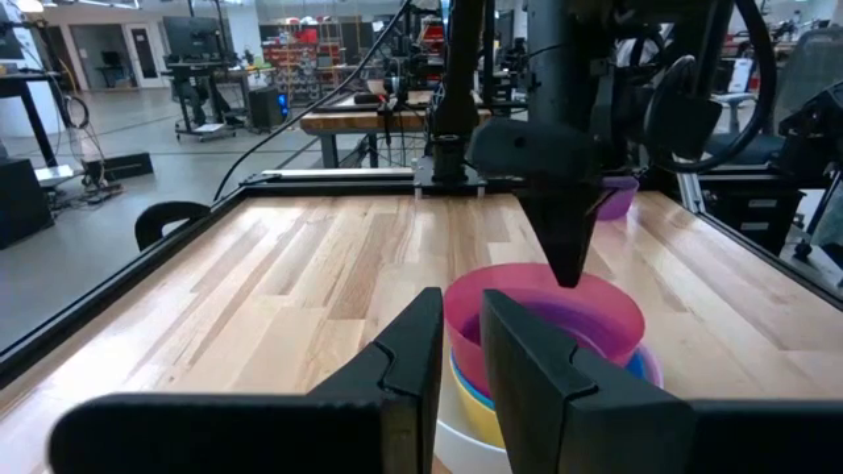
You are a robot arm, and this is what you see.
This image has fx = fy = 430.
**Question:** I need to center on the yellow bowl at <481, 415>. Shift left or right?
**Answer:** right

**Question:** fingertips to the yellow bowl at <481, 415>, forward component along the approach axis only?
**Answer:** approximately 9 cm

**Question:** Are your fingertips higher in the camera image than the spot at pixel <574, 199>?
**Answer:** no

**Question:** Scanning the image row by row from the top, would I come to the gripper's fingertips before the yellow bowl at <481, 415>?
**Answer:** yes

